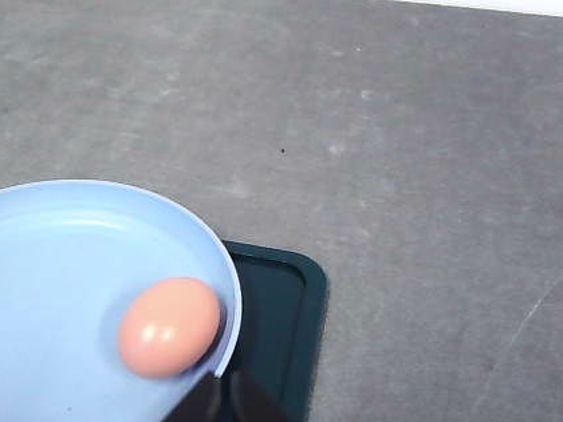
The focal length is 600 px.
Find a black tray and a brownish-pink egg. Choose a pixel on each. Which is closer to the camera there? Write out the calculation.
Black tray: pixel (284, 284), depth ≈ 35.7 cm
Brownish-pink egg: pixel (168, 326), depth ≈ 28.5 cm
Comparison: 28.5 < 35.7
Closer to the camera: brownish-pink egg
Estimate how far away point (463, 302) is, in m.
0.35
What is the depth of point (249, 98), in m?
0.51
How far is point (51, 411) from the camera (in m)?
0.29
